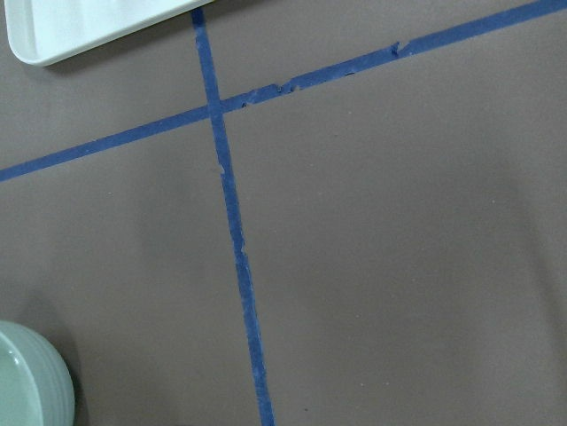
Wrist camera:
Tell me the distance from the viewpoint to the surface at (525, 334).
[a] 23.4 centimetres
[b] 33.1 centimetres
a

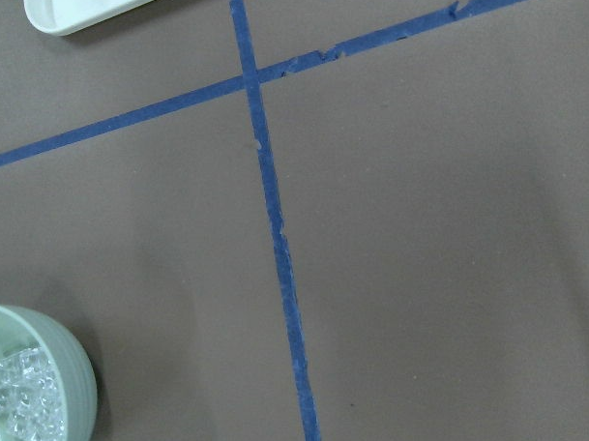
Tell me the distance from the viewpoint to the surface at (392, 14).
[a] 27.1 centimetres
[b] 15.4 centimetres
a

